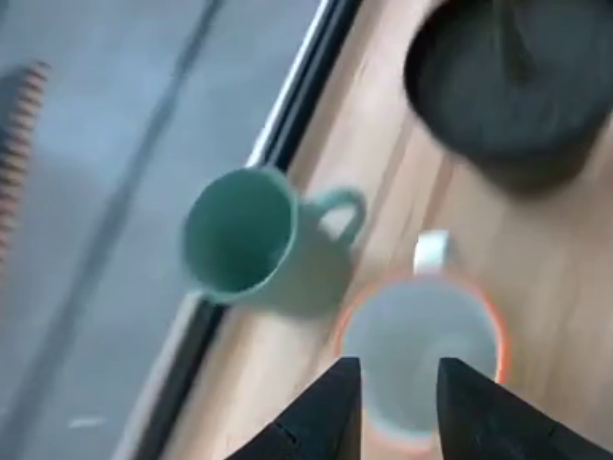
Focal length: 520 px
1. How far should you strafe to line up with the teal mug at <243, 237> in cm? Count right as positive.
-9.2
2. The teal mug at <243, 237>: how far in front of the fingers, along the direction the hand points in cm?
25.8
